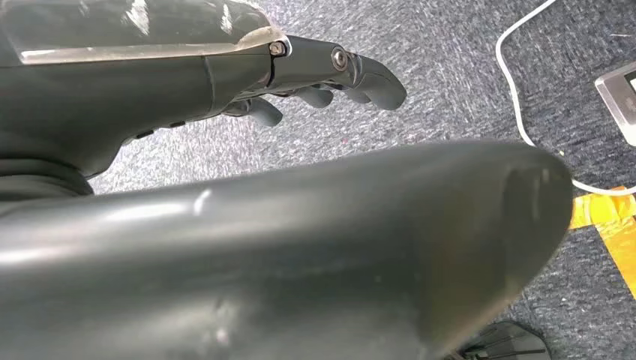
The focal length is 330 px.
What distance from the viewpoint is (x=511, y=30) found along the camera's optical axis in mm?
372

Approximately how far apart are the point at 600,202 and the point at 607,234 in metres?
0.03

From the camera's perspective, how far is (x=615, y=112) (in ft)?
1.04

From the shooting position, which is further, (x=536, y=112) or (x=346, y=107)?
(x=346, y=107)

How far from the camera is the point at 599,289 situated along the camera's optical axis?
322 millimetres

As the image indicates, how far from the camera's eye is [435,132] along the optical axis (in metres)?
0.41

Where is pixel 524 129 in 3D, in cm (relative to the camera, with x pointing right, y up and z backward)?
(23.0, 5.9, -35.9)

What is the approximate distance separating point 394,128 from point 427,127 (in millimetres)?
45

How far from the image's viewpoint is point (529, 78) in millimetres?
360

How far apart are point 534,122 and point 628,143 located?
8.1 centimetres

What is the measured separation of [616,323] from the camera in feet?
1.03

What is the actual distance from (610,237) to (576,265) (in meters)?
0.04

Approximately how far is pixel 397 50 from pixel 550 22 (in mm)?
173

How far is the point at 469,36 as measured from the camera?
1.306ft

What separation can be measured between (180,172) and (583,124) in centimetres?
67.9

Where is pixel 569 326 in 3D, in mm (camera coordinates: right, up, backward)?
(261, -149, -333)

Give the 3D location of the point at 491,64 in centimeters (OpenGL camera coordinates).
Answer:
(20.5, 14.0, -38.1)

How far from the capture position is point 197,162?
66.9 cm

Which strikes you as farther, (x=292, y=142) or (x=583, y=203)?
(x=292, y=142)

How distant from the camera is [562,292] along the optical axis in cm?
33.9
